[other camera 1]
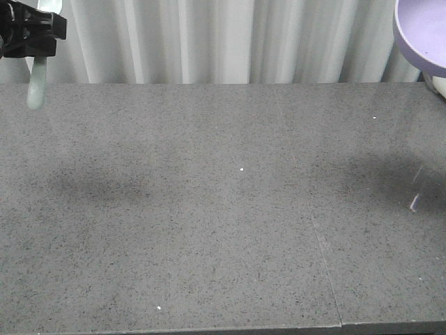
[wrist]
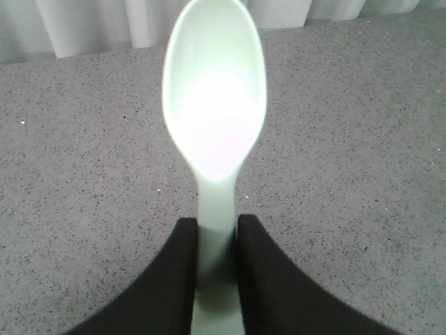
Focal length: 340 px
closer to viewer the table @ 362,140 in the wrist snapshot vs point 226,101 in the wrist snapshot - Point 226,101 in the wrist snapshot.
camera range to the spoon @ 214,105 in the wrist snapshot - 0.141 m.
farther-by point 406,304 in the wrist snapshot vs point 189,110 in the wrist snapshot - 0.245 m.
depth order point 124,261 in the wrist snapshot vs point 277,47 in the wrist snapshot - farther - Point 277,47 in the wrist snapshot.
